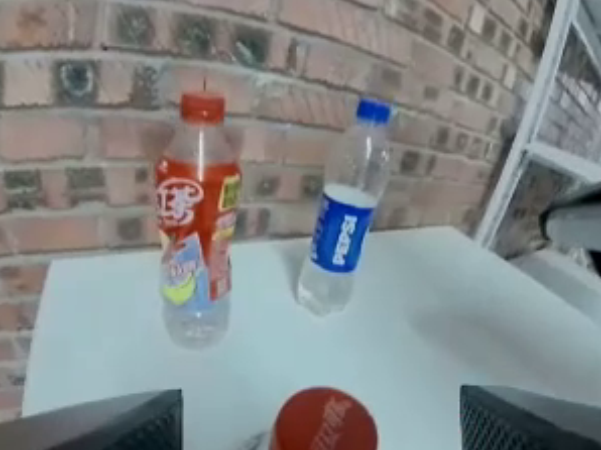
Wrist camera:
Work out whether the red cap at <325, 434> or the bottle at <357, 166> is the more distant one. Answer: the bottle
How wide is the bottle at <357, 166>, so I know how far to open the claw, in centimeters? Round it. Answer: 5 cm
